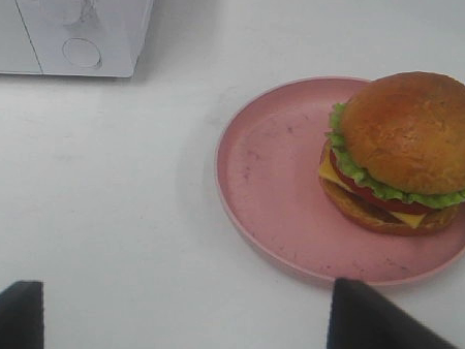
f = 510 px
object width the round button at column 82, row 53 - 0.035 m.
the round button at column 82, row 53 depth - 0.495 m.
